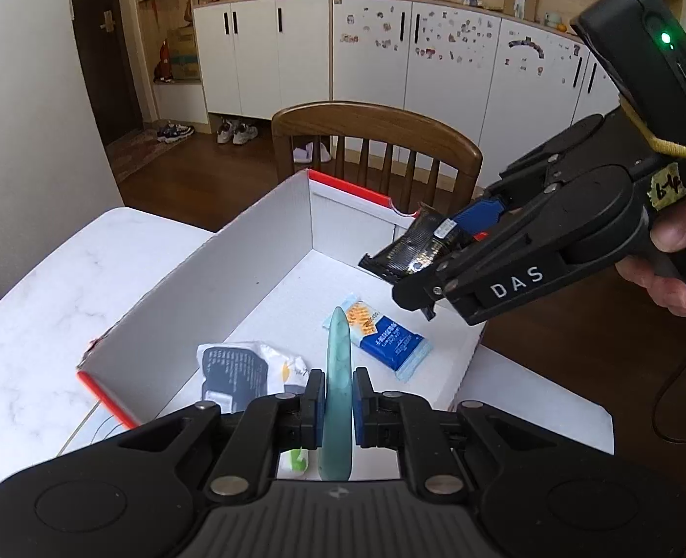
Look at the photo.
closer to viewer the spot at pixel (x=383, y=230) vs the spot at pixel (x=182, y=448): the spot at pixel (x=182, y=448)
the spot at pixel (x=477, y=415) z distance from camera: 0.080 m
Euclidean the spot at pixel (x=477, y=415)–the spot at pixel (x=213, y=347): 0.231 m
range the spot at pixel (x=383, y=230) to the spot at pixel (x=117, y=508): 0.302 m
